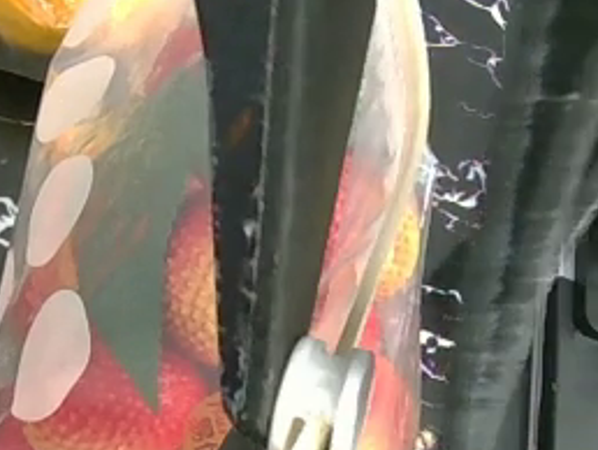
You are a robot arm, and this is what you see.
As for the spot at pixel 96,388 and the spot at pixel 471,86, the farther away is the spot at pixel 471,86.
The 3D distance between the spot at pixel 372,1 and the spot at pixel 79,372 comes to 0.111 meters.
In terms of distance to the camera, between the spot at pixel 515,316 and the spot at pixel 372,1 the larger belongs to the spot at pixel 372,1.
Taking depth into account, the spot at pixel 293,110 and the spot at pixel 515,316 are 0.030 meters apart.
